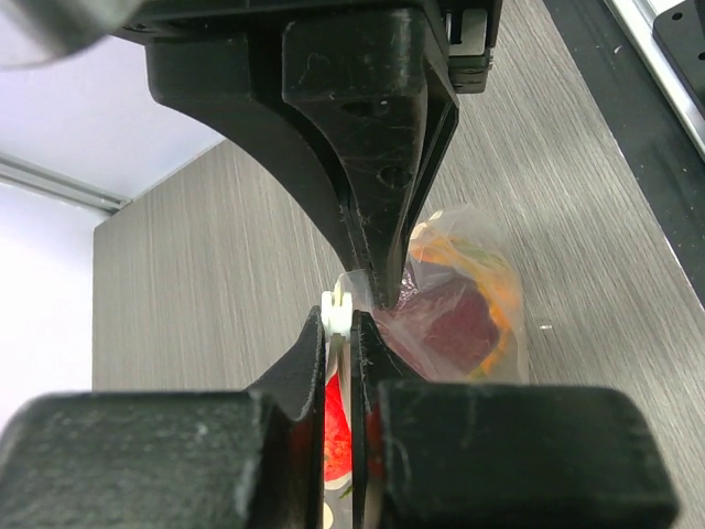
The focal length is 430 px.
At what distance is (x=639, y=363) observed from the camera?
0.291m

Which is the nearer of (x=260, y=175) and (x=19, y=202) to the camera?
(x=260, y=175)

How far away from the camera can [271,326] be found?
0.466 m

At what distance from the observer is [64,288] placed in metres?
0.636

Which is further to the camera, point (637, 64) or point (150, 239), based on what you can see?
point (150, 239)

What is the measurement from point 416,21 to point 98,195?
766 mm

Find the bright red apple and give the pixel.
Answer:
(336, 430)

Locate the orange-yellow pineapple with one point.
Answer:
(501, 299)

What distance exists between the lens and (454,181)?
0.392 meters

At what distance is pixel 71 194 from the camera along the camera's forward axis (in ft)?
2.195

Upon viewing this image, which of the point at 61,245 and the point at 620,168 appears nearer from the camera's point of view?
the point at 620,168

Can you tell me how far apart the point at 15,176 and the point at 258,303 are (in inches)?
17.00

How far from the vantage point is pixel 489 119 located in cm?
38.7

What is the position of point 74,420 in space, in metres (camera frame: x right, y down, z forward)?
(-0.021, 0.012, 0.032)

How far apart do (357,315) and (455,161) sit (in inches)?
11.59

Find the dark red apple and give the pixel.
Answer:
[457, 325]

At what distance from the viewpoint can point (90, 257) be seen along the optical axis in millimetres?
687

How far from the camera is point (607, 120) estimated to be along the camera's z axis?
1.128 ft

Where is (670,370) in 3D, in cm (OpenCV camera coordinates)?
(20.9, 6.8, 28.2)

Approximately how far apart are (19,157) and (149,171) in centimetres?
16.6
